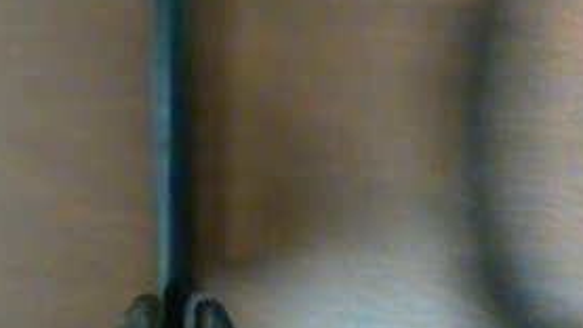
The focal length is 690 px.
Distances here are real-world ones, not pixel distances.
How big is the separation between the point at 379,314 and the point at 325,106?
3.2cm

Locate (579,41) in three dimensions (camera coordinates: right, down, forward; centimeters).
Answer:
(4.1, -1.8, 10.5)

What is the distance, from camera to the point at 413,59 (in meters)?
0.102

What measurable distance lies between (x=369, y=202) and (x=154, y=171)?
1.25 inches

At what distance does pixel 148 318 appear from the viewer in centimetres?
8.4

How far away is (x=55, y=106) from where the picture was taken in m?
0.096

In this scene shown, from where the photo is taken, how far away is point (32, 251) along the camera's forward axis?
9.9 centimetres

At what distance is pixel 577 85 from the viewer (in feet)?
0.347

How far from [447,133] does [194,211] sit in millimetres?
39

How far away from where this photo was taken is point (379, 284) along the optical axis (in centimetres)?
10.6

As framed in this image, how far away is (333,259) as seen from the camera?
0.105m

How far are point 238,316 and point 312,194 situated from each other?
0.021 meters

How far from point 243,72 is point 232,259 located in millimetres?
28

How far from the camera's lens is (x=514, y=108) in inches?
4.13

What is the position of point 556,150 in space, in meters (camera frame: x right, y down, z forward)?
(0.038, -0.002, 0.107)

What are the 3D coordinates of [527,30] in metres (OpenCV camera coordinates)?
(0.034, -0.020, 0.103)

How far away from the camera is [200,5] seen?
97 mm
